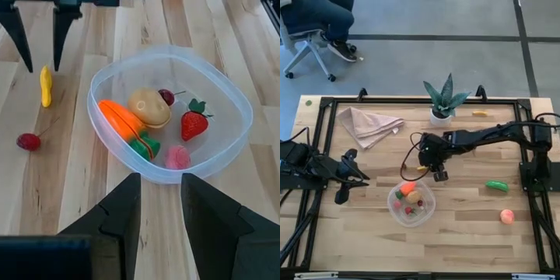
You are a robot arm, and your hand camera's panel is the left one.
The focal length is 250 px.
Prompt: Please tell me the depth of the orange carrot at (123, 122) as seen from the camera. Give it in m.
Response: approx. 0.270 metres

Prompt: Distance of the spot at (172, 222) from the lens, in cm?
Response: approx. 25.9 centimetres

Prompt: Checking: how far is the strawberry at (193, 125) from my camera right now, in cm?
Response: approx. 29.1 centimetres

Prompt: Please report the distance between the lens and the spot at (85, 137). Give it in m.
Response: approx. 0.303 metres

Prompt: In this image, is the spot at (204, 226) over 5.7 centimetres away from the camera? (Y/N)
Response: Y

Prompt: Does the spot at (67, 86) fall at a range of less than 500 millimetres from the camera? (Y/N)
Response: Y

